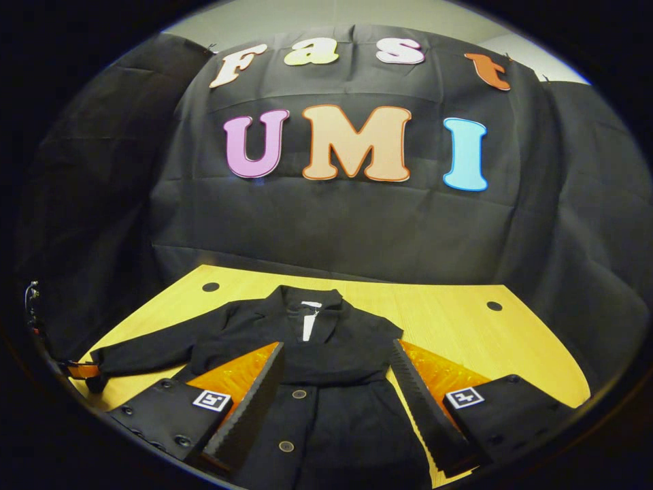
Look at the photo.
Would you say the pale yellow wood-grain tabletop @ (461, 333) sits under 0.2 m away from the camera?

no

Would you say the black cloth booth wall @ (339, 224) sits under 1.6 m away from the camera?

yes

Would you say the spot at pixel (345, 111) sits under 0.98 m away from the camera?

yes

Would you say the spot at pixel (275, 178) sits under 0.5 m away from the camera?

no

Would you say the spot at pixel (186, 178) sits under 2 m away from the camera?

yes

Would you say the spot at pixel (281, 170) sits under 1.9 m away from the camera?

yes

